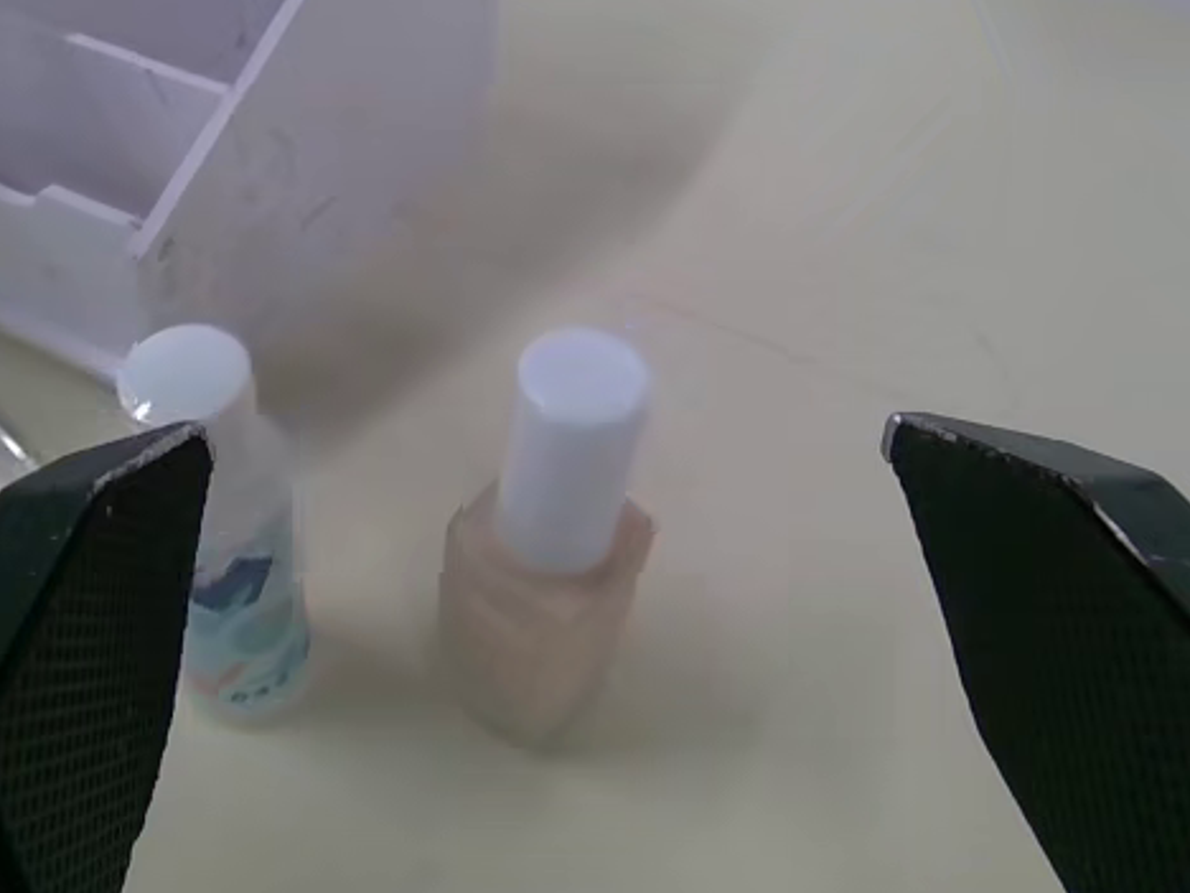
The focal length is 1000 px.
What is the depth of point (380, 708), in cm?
23.8
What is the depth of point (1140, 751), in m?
0.07
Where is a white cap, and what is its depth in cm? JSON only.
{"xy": [583, 380], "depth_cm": 16.7}
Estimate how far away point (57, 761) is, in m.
0.06
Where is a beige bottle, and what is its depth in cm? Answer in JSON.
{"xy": [550, 548], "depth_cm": 18.7}
